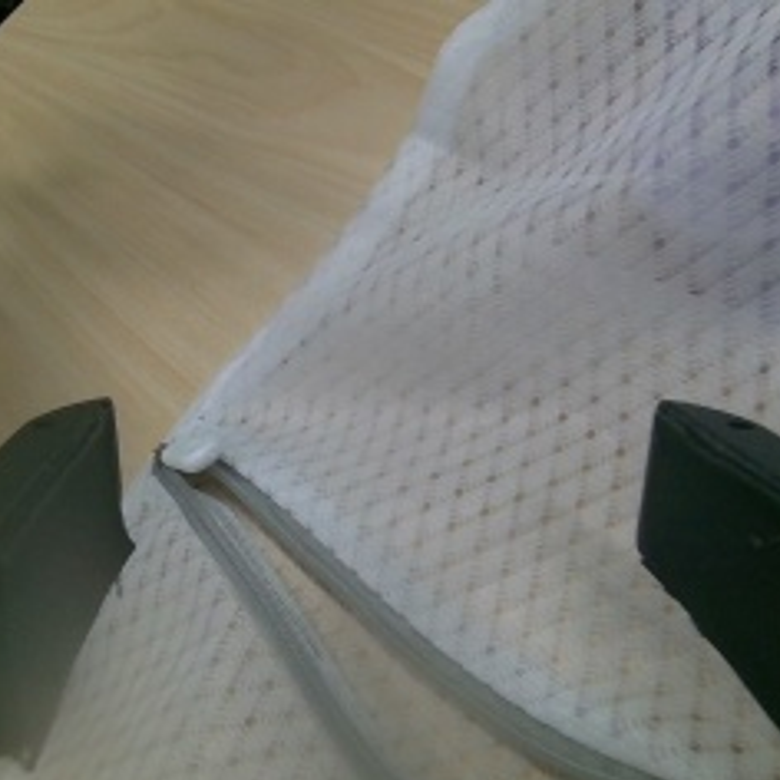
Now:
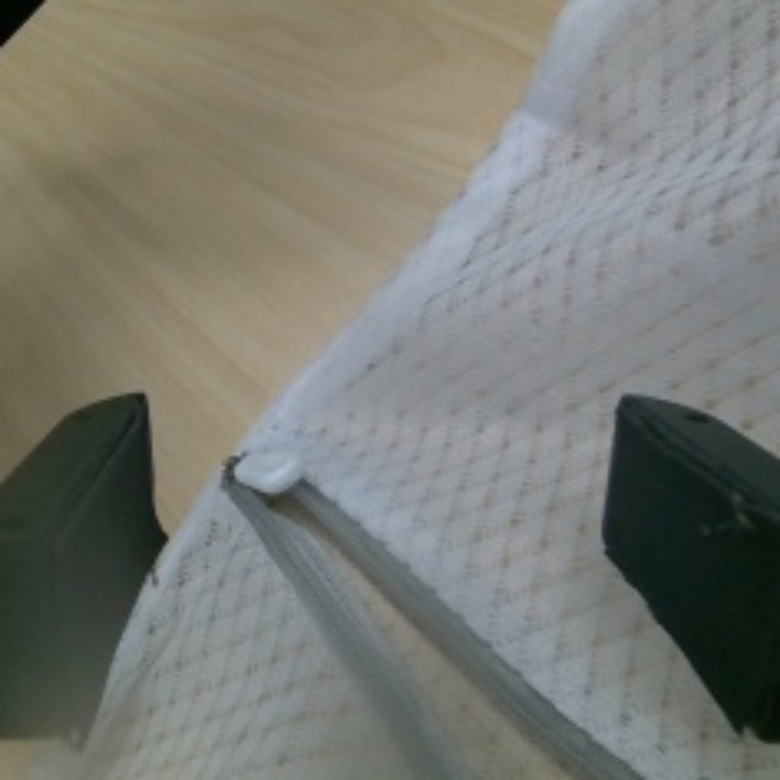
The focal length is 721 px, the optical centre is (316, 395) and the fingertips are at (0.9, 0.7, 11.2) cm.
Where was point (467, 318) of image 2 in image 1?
[363, 314]
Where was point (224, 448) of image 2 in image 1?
[156, 437]
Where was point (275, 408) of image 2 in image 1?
[202, 400]
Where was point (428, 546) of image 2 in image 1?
[329, 516]
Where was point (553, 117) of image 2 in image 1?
[439, 139]
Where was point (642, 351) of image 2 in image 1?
[506, 338]
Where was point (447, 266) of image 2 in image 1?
[351, 270]
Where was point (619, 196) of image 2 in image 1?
[491, 206]
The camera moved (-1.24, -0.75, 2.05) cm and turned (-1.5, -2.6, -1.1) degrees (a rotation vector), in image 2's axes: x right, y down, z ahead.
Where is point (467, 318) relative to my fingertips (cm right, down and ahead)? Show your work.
Match in image 1: (363, 314)
Lens distortion: small
Corrected for the turn = (363, 314) rotated by (1.5, 2.6, 1.1) degrees = (398, 296)
Disparity in x = 398 - 467 = -69 px
Pixels from centre = 398 - 316 = 82 px
Depth = (focal length * move right - pixels from centre * move ahead) / disparity = (721 * (-1.24) - 82 * 2.05) / (-69) = (-894.04 - 168.1) / (-69) = -1062.14 / (-69) = 15.4 cm
Right of the camera = (x - centre x) * depth / focal length = (467 - 316) * 15.4 / 721 = 3.2 cm
Down from the camera = (y - centre y) * depth / focal length = (318 - 395) * 15.4 / 721 = -1.6 cm
Offset = (right, down, depth) - fingertips = (3.2, -1.6, 15.4) - (0.9, 0.7, 11.2) = (2.3, -2.3, 4.2) cm
Would the fingertips close on that exact spot? no
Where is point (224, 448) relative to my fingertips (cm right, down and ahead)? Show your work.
Match in image 1: (156, 437)
Lens distortion: small
Corrected for the turn = (156, 437) rotated by (1.5, 2.6, 1.1) degrees = (190, 415)
Disparity in x = 190 - 224 = -34 px
Pixels from centre = 190 - 316 = -126 px
Depth = (focal length * move right - pixels from centre * move ahead) / disparity = (721 * (-1.24) - (-126) * 2.05) / (-34) = (-894.04 - (-258.3)) / (-34) = -635.74 / (-34) = 18.7 cm
Right of the camera = (x - centre x) * depth / focal length = (224 - 316) * 18.7 / 721 = -2.4 cm
Down from the camera = (y - centre y) * depth / focal length = (448 - 395) * 18.7 / 721 = 1.4 cm
Offset = (right, down, depth) - fingertips = (-2.4, 1.4, 18.7) - (0.9, 0.7, 11.2) = (-3.3, 0.7, 7.5) cm
Would the fingertips close on that exact spot? no
